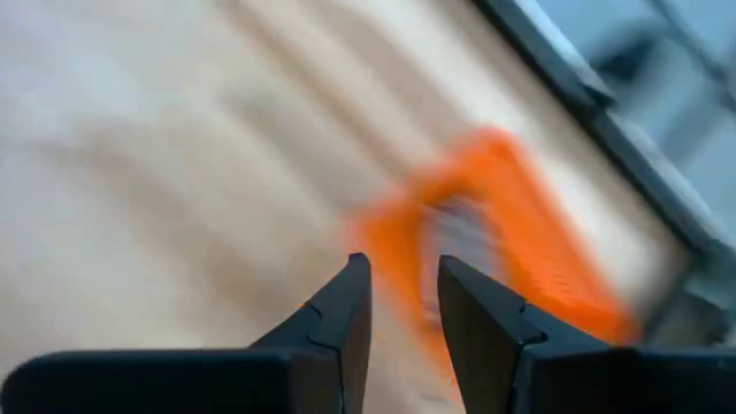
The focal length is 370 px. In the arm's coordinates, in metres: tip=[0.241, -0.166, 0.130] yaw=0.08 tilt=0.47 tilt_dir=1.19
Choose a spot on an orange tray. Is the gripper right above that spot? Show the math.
Orange tray: pixel (541, 253)
Where the gripper would land: (343, 247)
Gap right in the picture ≈ 0.133 m
Gap up in the picture ≈ -0.004 m
Picture right, in the arm's axes = (cos(yaw), sin(yaw)) = (cos(0.08), sin(0.08)) = (0.997, 0.080)
Picture up, in the arm's axes = (-sin(yaw), cos(yaw)) = (-0.080, 0.997)
Move = gap right · picture right + gap up · picture up = 0.133 · (0.997, 0.080) + (-0.004) · (-0.080, 0.997) = (0.133, 0.007) m
Target = tip + move = (0.241, -0.166) + (0.133, 0.007) = (0.374, -0.159) m
Distance to move = √(0.133² + 0.007²) = 0.133 m
Lined up (within 0.02 m)? 0.133 ≥ 0.02, so no
